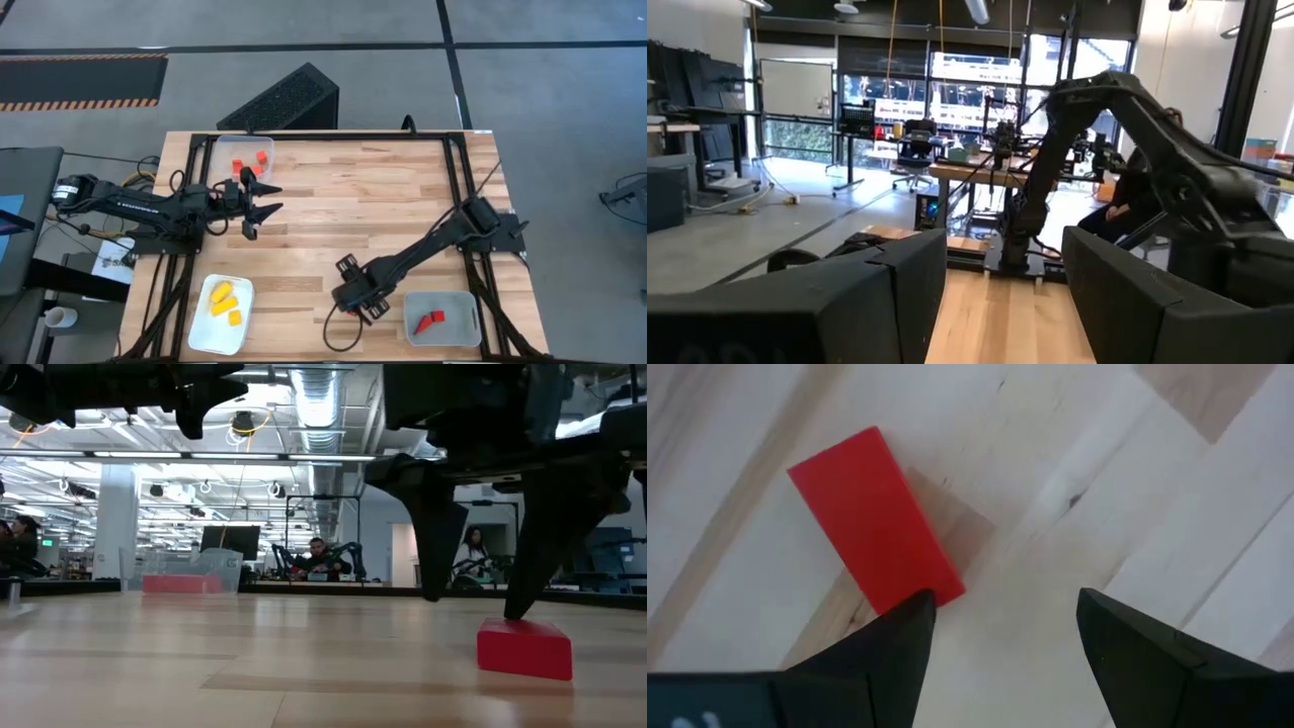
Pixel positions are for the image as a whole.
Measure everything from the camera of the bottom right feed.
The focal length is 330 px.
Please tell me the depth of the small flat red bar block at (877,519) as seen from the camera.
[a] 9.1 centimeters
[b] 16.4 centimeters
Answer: a
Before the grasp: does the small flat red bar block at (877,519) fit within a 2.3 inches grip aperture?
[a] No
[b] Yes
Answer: b
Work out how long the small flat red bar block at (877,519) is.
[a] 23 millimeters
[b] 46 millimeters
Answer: b
